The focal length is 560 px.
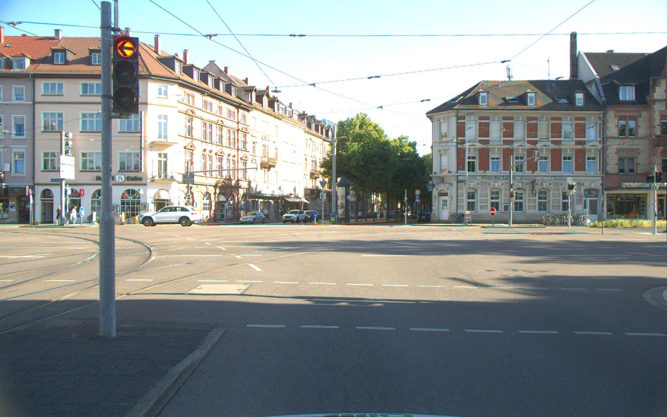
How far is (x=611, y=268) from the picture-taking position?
46.3ft

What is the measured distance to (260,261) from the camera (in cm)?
1459

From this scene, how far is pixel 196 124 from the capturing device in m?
62.8

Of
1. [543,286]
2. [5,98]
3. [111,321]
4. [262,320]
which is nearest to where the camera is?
[111,321]

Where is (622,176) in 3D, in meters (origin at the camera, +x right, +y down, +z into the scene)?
(29.36, -2.85, 58.22)

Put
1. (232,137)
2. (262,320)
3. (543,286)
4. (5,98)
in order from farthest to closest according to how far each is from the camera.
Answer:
(232,137) → (5,98) → (543,286) → (262,320)

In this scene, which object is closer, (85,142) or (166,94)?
(85,142)

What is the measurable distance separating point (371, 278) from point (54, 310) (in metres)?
5.95

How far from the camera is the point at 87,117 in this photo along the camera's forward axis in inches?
2246

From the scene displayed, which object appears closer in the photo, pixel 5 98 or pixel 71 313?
pixel 71 313

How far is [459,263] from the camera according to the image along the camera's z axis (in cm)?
1457

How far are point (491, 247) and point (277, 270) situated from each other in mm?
9730

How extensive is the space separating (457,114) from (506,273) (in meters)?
46.9

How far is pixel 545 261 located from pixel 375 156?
54632 mm

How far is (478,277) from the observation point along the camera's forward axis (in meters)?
12.2

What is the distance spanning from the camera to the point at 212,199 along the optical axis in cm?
6687

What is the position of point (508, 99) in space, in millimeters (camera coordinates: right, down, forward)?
(17876, -10561, 59053)

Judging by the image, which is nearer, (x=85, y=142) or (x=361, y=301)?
(x=361, y=301)

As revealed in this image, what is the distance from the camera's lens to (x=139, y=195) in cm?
6224

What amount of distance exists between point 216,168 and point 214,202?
3.91 meters

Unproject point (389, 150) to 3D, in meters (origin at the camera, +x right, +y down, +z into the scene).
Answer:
(6.26, -6.43, 70.05)

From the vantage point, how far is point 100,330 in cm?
642

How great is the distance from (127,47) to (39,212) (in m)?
58.2
